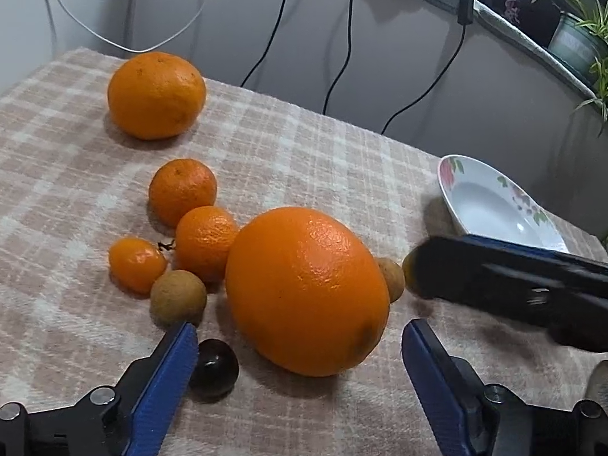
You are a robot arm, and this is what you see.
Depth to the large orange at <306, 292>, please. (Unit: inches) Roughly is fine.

~5 inches

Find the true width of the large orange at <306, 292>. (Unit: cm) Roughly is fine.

~7 centimeters

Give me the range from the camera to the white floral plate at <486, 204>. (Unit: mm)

~325 millimeters

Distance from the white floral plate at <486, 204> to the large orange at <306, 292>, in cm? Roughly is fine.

~28 centimeters

